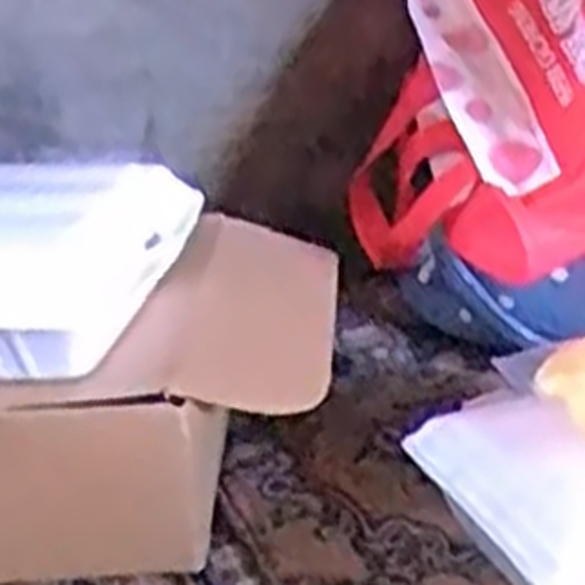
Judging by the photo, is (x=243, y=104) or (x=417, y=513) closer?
(x=417, y=513)

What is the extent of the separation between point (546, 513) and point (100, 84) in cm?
47.1

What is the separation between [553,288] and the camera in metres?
0.872

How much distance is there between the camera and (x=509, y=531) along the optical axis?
64.2 centimetres

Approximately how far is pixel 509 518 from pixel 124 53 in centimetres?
44.6

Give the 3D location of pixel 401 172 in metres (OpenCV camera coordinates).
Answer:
(0.076, -0.083, 0.951)

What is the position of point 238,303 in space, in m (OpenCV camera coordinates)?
(-0.030, 0.006, 0.780)

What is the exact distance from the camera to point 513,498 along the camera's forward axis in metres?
0.652

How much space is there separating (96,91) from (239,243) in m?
0.169

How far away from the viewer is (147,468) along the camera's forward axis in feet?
2.303

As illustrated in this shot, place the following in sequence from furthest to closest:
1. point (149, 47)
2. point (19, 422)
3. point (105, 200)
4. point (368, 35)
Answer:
point (368, 35) > point (149, 47) > point (105, 200) > point (19, 422)

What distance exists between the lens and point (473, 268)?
0.885 meters

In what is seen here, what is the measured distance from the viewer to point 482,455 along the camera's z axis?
0.685m

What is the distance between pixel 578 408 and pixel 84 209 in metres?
0.277

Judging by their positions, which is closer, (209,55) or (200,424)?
(200,424)

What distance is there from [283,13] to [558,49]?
21.1 centimetres

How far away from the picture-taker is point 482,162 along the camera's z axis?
2.671 feet

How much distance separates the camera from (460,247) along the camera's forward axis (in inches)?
34.74

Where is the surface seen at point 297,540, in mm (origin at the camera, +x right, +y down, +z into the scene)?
(3, 132, 724)

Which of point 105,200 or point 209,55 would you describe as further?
point 209,55

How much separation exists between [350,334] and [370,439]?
0.458ft

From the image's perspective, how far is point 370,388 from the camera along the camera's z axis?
893mm

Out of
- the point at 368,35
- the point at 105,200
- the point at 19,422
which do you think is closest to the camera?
the point at 19,422
